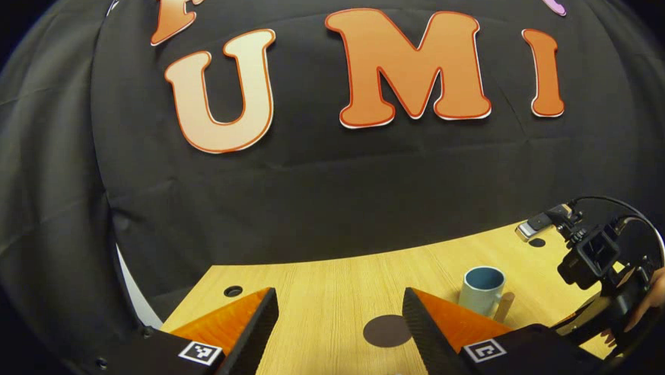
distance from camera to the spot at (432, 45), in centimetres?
about 44.9cm

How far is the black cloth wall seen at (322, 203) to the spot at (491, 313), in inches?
about 18.8in

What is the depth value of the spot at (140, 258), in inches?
about 28.3in

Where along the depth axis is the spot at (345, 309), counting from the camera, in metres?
about 0.466m

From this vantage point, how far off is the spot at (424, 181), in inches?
about 22.7in

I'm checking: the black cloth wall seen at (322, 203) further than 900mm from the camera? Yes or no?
no

